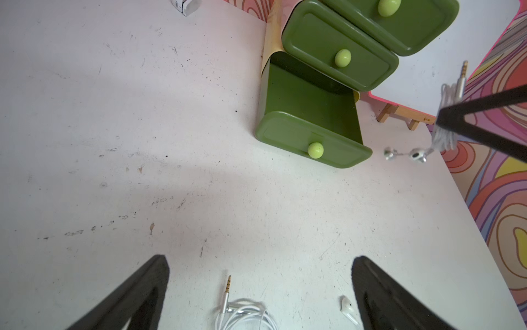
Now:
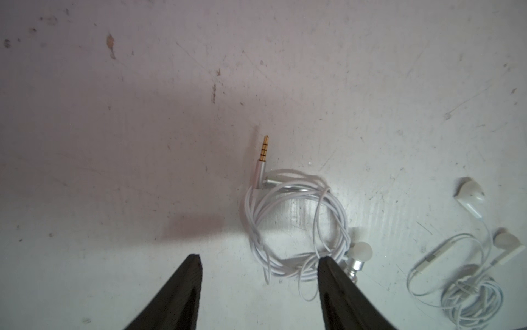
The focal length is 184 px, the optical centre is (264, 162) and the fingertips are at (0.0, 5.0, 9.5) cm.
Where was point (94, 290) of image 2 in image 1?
out of view
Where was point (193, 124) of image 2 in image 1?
[187, 270]
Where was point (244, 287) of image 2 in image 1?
out of view
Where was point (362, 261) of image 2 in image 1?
out of view
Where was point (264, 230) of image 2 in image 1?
out of view
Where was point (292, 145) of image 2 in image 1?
[243, 280]
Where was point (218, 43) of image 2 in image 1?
[207, 226]
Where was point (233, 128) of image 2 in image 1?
[210, 272]
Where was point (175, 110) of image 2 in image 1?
[178, 262]
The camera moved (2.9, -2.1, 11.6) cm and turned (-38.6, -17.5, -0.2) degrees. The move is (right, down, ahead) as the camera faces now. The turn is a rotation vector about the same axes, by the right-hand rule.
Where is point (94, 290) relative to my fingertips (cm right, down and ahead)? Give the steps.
In image 1: out of view, so can't triangulate
Estimated depth ≈ 12.1 cm
Right of the camera ≈ -11.2 cm
Down from the camera ≈ 7.9 cm
From the fingertips = (right, down, depth) − fingertips = (-11.2, 7.9, 12.1) − (0.0, 5.0, 9.5) = (-11.2, 2.9, 2.6) cm
Would the fingertips close on that exact spot? no
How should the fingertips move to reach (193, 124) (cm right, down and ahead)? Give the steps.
In image 1: (187, 270)
Lens distortion: small
Without the rotation = (187, 270) rotated by (38.6, 17.5, 0.2) degrees = (254, 132)
Shift in x = 254 − 193 = 61 px
Pixels from centre = 254 − 264 = -10 px
Depth = (focal length × move right − pixels from centre × move ahead) ÷ shift = (184 × 2.9 − (-10) × 11.6) ÷ 61 = (533.6 − (-116)) ÷ 61 = 649.6 ÷ 61 = 10.6 cm
Right of the camera = (x − centre x) × depth ÷ focal length = (193 − 264) × 10.6 ÷ 184 = -4.1 cm
Down from the camera = (y − centre y) × depth ÷ focal length = (124 − 162) × 10.6 ÷ 184 = -2.2 cm
From the fingertips = (right, down, depth) − fingertips = (-4.1, -2.2, 10.6) − (0.0, 5.0, 9.5) = (-4.1, -7.2, 1.1) cm
Would the fingertips close on that exact spot? no
